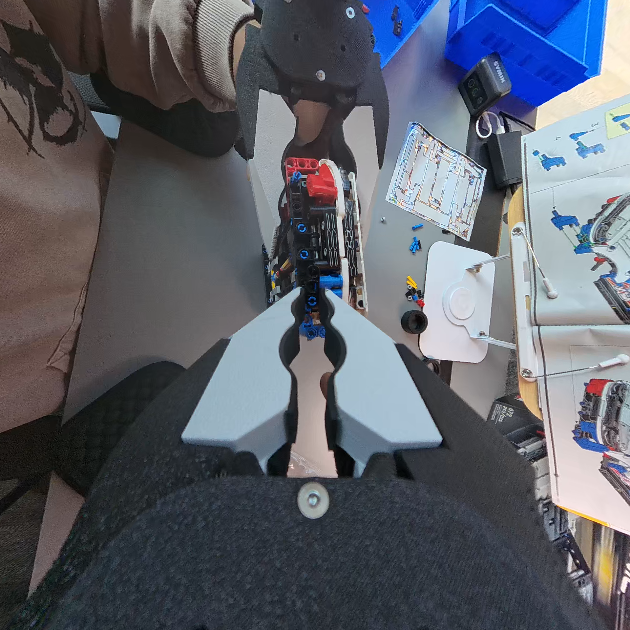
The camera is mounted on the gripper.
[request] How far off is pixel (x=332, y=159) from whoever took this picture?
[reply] approximately 0.202 m
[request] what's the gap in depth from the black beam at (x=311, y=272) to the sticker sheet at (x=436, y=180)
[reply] approximately 0.356 m
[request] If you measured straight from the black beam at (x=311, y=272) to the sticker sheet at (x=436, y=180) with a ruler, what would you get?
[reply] approximately 0.489 m
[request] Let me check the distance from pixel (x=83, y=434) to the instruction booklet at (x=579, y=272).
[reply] approximately 0.635 m
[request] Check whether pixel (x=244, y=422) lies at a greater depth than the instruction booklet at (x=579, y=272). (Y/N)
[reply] N
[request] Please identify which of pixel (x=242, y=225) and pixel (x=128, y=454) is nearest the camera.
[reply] pixel (x=128, y=454)
